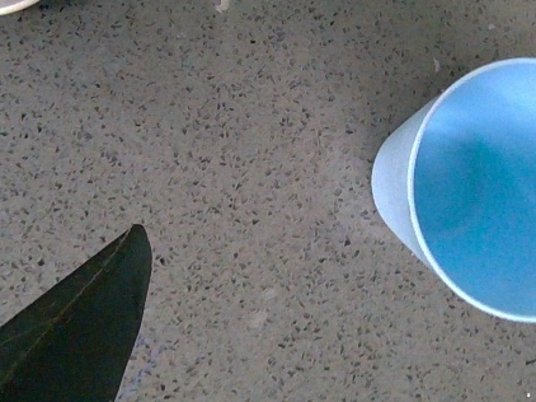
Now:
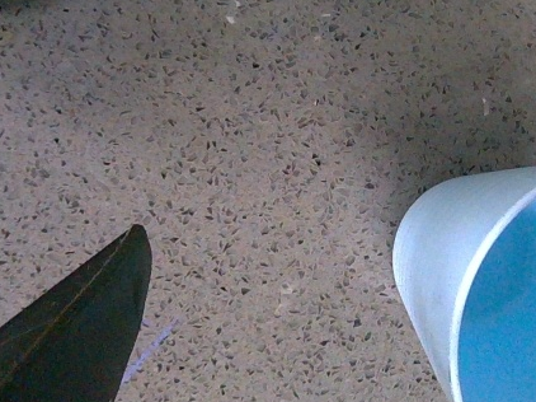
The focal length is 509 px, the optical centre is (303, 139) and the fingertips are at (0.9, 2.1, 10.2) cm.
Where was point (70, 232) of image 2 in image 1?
[111, 181]
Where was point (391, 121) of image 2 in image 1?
[363, 80]
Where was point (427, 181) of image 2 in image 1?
[395, 125]
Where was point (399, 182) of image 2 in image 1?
[372, 127]
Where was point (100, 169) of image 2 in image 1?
[133, 130]
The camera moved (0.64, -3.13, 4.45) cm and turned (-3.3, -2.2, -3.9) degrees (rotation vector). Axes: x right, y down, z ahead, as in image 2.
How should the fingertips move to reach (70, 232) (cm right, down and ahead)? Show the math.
Match in image 1: (111, 181)
Lens distortion: small
Corrected for the turn = (111, 181) rotated by (3.3, 2.2, 3.9) degrees = (132, 139)
Shift in y = 139 - 232 = -93 px
Pixels from centre = 139 - 139 = 0 px
Depth = (focal length * move down - pixels from centre * move ahead) / shift = (509 * (-3.13) - 0 * 4.45) / (-93) = (-1593.17 - 0) / (-93) = -1593.17 / (-93) = 17.1 cm
Right of the camera = (x - centre x) * depth / focal length = (70 - 303) * 17.1 / 509 = -7.8 cm
Down from the camera = (y - centre y) * depth / focal length = (232 - 139) * 17.1 / 509 = 3.1 cm
From the fingertips = (right, down, depth) - fingertips = (-7.8, 3.1, 17.1) - (0.9, 2.1, 10.2) = (-8.7, 1.0, 6.9) cm
Is that point where the fingertips would close? no
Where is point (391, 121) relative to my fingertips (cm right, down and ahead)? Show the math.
Match in image 1: (363, 80)
Lens distortion: small
Corrected for the turn = (363, 80) rotated by (3.3, 2.2, 3.9) degrees = (388, 55)
Shift in y = 55 - 121 = -66 px
Pixels from centre = 55 - 139 = -84 px
Depth = (focal length * move down - pixels from centre * move ahead) / shift = (509 * (-3.13) - (-84) * 4.45) / (-66) = (-1593.17 - (-373.8)) / (-66) = -1219.37 / (-66) = 18.5 cm
Right of the camera = (x - centre x) * depth / focal length = (391 - 303) * 18.5 / 509 = 3.2 cm
Down from the camera = (y - centre y) * depth / focal length = (121 - 139) * 18.5 / 509 = -0.7 cm
From the fingertips = (right, down, depth) - fingertips = (3.2, -0.7, 18.5) - (0.9, 2.1, 10.2) = (2.3, -2.8, 8.3) cm
Is that point where the fingertips would close? no
